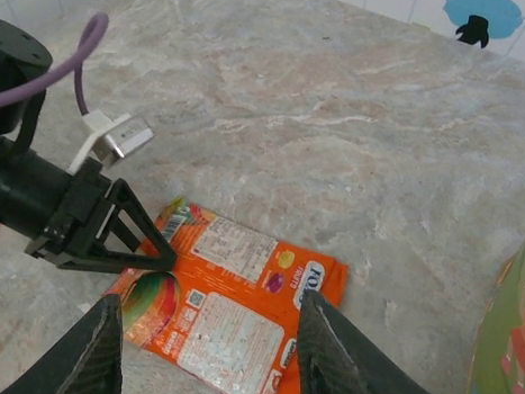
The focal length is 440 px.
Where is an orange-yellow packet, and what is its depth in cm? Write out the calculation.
Location: (218, 316)
Opposite edges: (196, 376), (253, 231)
Size in pixels = sqrt((253 - 196)^2 + (376 - 231)^2) = 156 px
True size: about 12.0 cm
Distance = focal length * true size / size in pixels = 440 * 12.0 / 156 = 33.8 cm
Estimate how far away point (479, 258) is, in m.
0.365
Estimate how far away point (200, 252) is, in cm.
36.1
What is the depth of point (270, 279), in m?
0.343
